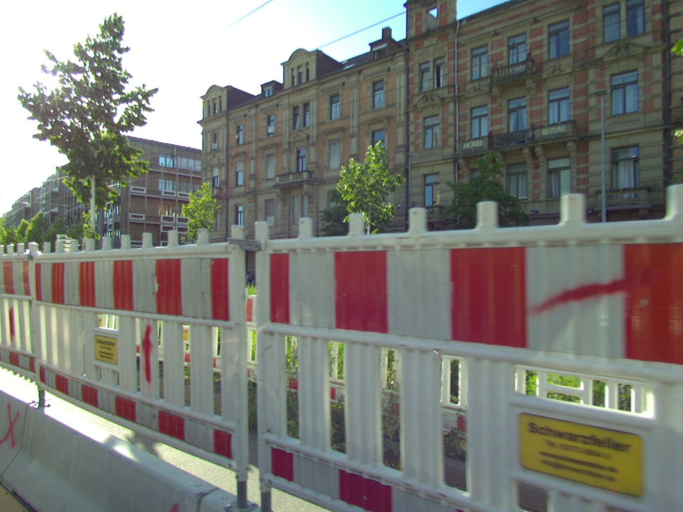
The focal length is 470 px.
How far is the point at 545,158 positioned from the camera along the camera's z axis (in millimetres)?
27911

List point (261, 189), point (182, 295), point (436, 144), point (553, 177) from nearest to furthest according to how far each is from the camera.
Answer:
point (436, 144) → point (182, 295) → point (553, 177) → point (261, 189)

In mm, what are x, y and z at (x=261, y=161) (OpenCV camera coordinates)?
(-7229, -8274, 41675)

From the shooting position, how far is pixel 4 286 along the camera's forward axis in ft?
11.9

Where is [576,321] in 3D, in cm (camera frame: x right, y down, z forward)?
(547, 150, 1174)

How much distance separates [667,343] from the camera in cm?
1005

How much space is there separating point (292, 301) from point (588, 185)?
1880cm

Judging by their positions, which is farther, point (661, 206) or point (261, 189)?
point (261, 189)

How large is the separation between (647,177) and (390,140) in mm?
28009

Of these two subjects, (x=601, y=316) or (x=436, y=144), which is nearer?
(x=436, y=144)

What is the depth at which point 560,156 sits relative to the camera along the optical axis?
27705 mm

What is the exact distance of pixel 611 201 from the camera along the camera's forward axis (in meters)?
25.0

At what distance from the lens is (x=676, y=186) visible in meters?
24.3

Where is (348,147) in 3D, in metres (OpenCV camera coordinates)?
(0.02, -0.34, 1.54)

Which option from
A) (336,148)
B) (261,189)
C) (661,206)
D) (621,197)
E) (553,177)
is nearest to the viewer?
(336,148)

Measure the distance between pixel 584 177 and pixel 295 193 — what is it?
20.9 m

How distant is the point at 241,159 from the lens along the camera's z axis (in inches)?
1694

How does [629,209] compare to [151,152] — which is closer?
[151,152]

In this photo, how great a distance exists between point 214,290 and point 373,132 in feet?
68.1

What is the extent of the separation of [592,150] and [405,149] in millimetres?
28510

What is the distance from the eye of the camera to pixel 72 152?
27.4 ft

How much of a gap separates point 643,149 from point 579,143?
289 centimetres

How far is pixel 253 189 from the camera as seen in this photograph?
137ft
